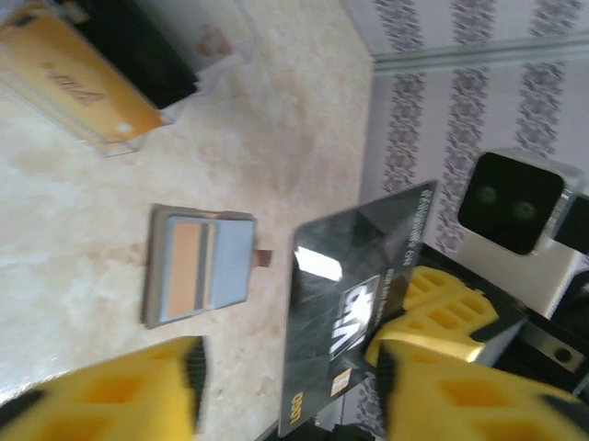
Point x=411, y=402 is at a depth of 69 mm.
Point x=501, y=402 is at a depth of 64 mm.
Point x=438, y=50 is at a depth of 806 mm.
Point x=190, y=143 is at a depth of 340 mm.
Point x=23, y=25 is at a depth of 178 mm.
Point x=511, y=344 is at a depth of 174 mm.
